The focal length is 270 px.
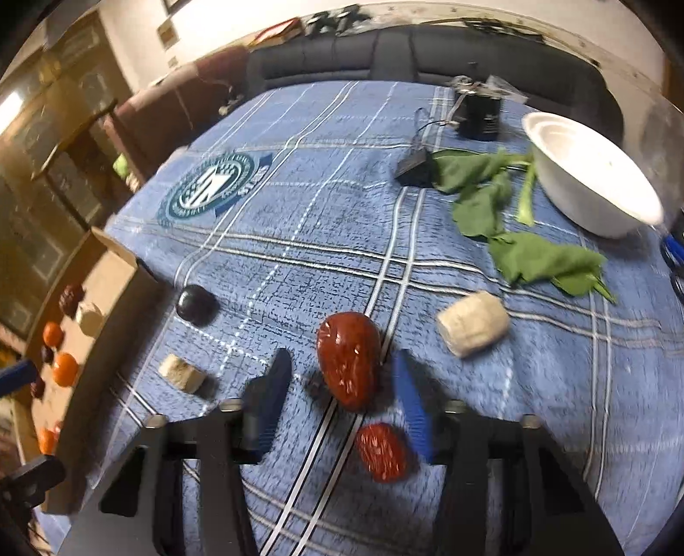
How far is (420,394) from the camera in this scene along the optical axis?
83mm

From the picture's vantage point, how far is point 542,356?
0.108m

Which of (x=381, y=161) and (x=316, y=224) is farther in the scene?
(x=381, y=161)

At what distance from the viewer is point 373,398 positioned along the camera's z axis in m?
0.110

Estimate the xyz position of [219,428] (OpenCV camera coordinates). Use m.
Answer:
(-0.036, 0.044, 0.063)

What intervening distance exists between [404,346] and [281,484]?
0.094m

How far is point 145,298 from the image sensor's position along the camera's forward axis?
0.169 metres

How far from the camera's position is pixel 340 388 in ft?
0.355

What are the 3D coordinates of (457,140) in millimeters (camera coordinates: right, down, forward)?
(119, -142, 231)

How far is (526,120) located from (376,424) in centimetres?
24.3

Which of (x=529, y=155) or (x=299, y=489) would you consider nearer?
(x=299, y=489)

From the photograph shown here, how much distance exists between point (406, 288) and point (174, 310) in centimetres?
16.5

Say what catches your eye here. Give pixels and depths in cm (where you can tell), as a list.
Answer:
- pale chunk [183, 373]: 12.0 cm
- small black cylinder [480, 116]: 20.6 cm
- blue checked tablecloth [325, 222]: 19.0 cm
- dark round fruit [196, 303]: 15.4 cm
- white bowl [590, 179]

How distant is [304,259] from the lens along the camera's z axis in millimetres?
175

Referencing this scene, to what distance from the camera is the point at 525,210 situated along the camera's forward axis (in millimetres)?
159

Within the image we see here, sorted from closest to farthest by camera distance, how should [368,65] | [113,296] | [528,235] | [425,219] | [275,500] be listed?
[275,500]
[528,235]
[425,219]
[113,296]
[368,65]

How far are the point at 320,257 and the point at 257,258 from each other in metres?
0.048

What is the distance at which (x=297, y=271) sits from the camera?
170mm
